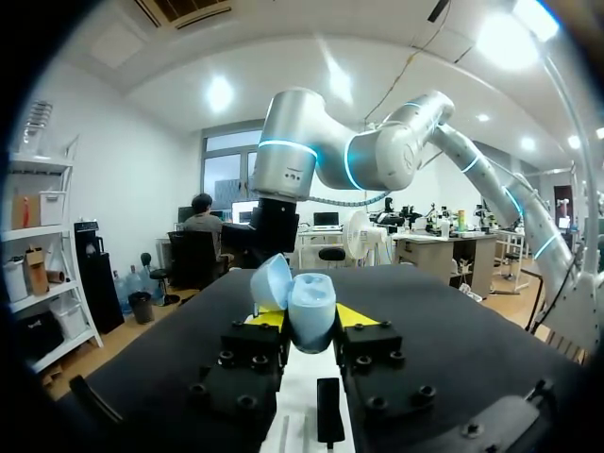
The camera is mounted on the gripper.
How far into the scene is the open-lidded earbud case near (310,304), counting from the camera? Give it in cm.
10.3 cm.

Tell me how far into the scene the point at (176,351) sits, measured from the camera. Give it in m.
0.208 m.

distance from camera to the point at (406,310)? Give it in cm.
33.9 cm.

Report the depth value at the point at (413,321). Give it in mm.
296 mm.

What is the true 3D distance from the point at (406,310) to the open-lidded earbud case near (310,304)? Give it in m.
0.325 m.

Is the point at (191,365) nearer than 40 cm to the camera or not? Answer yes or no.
Yes.

